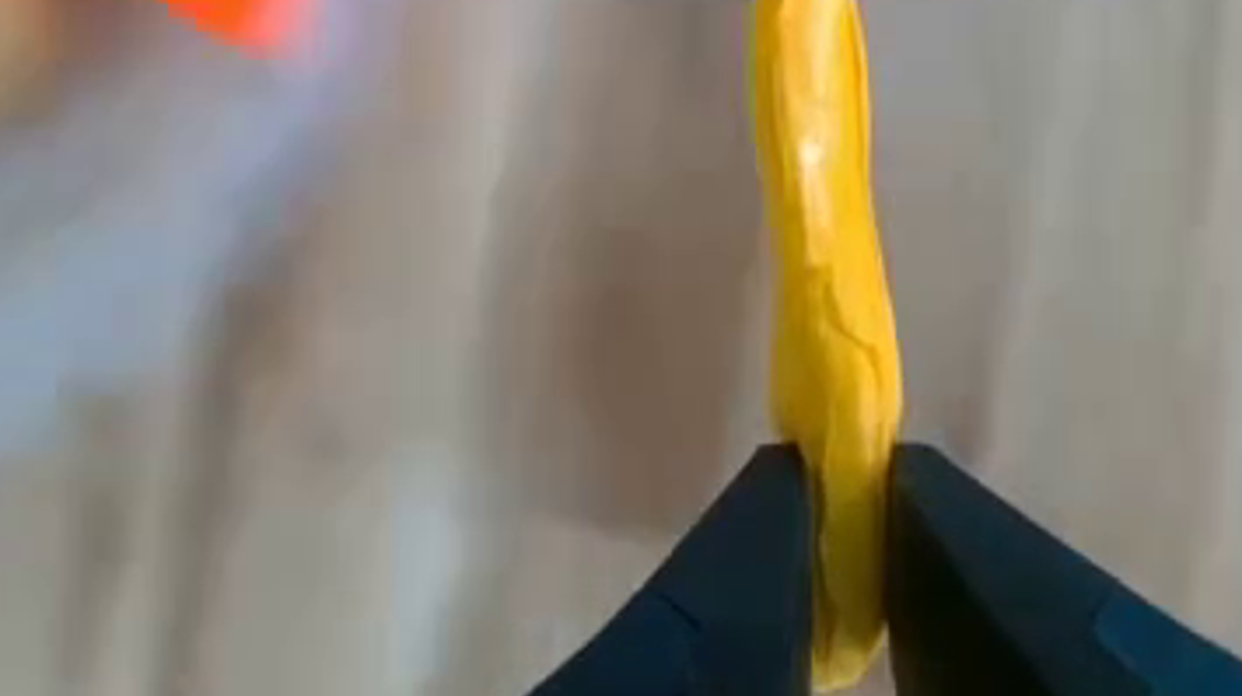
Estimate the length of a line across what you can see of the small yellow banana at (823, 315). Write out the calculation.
True size ≈ 1.0 cm
Edge pixels: (776, 318), (892, 312)
Size in pixels = sqrt((892 - 776)^2 + (318 - 312)^2) = 116 px
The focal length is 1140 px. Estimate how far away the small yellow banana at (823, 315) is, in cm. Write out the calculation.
Distance from the camera = focal length * true size / size in pixels = 1140 * 1.0 / 116 = 9.8 cm
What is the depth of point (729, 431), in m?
0.188
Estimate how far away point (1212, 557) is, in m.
0.200
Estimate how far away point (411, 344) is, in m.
0.180
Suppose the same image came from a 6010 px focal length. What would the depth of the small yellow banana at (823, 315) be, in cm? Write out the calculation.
Distance from the camera = focal length * true size / size in pixels = 6010 * 1.0 / 116 = 51.8 cm
